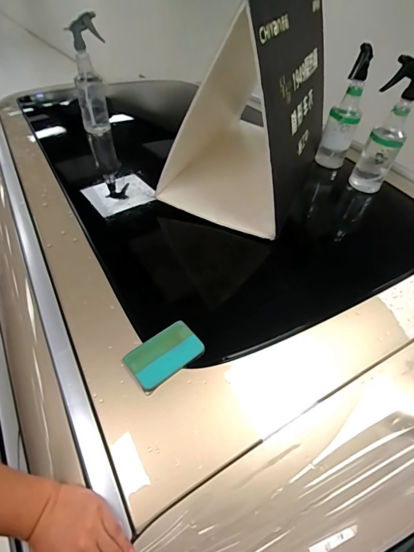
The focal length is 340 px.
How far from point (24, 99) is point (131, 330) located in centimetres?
152.6

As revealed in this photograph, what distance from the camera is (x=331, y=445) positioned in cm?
50.6

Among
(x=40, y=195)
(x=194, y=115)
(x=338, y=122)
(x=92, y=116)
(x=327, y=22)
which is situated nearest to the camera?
(x=194, y=115)

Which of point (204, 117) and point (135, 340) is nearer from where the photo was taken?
point (135, 340)

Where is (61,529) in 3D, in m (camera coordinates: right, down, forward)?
(-0.166, 0.289, 0.393)

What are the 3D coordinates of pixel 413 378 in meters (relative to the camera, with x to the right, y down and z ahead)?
(0.353, 0.175, 0.590)

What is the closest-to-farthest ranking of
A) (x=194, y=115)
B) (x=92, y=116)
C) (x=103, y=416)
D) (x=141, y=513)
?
1. (x=141, y=513)
2. (x=103, y=416)
3. (x=194, y=115)
4. (x=92, y=116)

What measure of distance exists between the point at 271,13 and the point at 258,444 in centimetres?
70.7

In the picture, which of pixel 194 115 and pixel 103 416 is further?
pixel 194 115

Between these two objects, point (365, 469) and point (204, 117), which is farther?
point (204, 117)

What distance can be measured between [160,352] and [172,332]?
0.134ft

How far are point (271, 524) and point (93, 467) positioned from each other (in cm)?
24.9

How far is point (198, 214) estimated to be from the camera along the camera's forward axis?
0.837 m

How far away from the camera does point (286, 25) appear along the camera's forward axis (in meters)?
0.674

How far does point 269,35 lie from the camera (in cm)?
61.2

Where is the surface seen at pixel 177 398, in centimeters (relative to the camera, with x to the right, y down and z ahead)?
(-4.6, 18.9, 53.2)

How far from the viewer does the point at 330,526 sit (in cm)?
45.9

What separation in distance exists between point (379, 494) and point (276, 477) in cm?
14.7

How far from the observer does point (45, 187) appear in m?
0.860

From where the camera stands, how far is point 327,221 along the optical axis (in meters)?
1.094

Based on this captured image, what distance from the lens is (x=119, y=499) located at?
45.8cm

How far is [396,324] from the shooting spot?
2.172ft

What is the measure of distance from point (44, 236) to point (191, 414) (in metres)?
0.506
